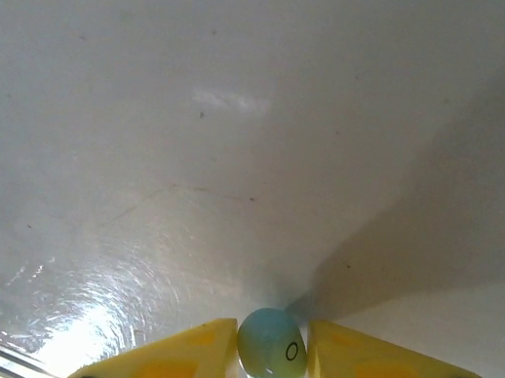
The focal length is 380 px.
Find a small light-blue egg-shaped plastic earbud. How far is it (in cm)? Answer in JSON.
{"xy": [271, 346], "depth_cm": 8.6}
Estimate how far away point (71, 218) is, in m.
0.106
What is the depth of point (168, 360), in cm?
7.0
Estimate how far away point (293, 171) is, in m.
0.070
